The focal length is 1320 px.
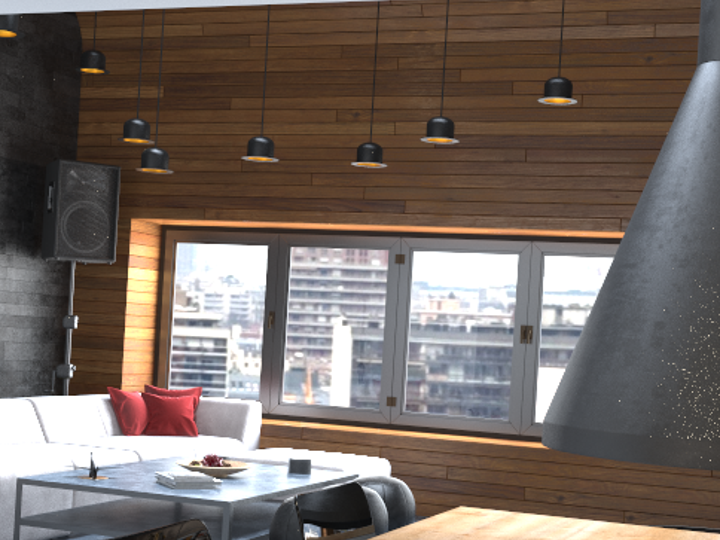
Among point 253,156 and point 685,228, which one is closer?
point 685,228

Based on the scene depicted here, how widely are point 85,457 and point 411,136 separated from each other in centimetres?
325

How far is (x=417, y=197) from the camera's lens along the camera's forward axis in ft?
29.5

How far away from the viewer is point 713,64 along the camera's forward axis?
4549 millimetres

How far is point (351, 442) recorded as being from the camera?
9.05m

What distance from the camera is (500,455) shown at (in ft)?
28.5

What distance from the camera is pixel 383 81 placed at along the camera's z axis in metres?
9.15

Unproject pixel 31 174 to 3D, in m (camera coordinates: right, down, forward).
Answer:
(-2.34, -0.68, 9.46)

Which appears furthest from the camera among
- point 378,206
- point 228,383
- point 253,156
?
point 228,383

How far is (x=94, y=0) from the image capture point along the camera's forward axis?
4398mm

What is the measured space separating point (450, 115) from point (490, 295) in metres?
1.29

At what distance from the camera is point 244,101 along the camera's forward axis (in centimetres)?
951

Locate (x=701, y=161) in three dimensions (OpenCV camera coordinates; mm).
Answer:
(1134, -359, 4408)

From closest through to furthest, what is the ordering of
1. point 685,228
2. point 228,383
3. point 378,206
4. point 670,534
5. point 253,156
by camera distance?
point 670,534, point 685,228, point 253,156, point 378,206, point 228,383

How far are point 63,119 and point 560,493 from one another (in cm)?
451

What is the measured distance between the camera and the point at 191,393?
9.22 metres

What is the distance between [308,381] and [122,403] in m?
1.53

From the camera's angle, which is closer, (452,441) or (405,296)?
(452,441)

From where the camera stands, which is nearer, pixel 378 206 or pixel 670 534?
pixel 670 534

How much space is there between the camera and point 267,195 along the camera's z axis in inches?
370

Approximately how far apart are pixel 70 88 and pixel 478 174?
10.5 feet

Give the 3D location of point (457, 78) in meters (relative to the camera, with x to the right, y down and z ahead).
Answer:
(0.66, -1.29, 8.96)

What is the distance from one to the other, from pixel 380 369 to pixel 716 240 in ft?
17.7
